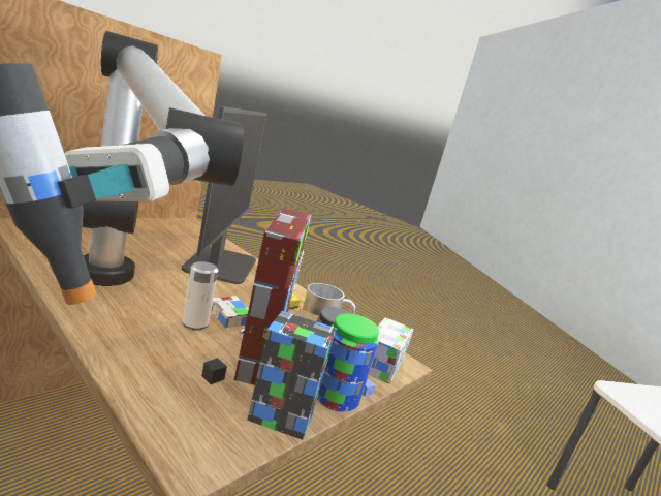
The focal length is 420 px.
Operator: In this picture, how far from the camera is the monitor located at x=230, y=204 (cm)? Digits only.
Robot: 111.6
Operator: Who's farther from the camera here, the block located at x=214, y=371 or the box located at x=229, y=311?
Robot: box
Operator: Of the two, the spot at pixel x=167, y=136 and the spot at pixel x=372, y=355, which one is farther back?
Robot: spot at pixel x=372, y=355
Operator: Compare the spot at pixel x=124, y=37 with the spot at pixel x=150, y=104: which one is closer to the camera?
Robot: spot at pixel x=150, y=104
